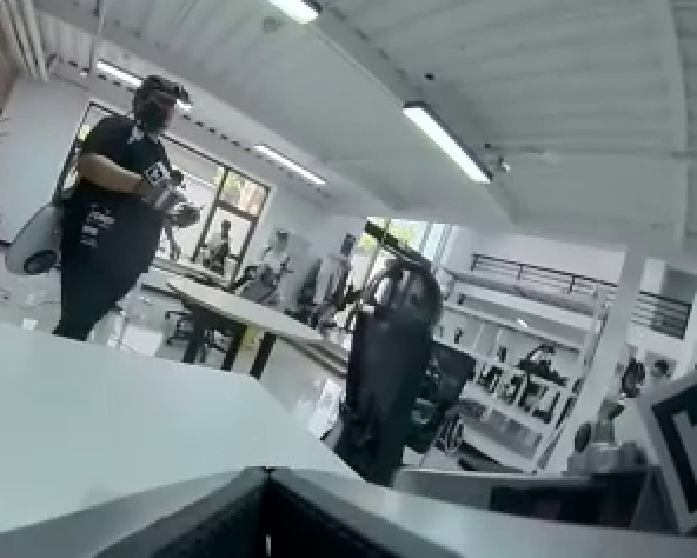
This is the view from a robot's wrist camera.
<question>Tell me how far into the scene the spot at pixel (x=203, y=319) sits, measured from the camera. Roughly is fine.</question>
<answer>1.9m or so.</answer>
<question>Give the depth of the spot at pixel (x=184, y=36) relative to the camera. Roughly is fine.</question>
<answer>Maybe 2.9m.</answer>
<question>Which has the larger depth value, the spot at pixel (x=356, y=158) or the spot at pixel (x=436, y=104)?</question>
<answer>The spot at pixel (x=356, y=158) is the farther one.</answer>
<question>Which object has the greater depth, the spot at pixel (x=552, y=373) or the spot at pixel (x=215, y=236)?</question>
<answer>The farther one is the spot at pixel (x=215, y=236).</answer>
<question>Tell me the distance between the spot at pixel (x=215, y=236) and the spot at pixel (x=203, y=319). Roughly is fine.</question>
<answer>approx 2.5m</answer>
